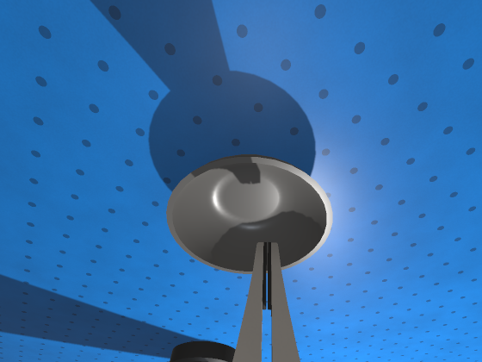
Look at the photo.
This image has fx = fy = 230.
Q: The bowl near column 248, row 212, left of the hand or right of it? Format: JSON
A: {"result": "left"}
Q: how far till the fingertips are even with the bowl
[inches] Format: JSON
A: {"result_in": 1.1}
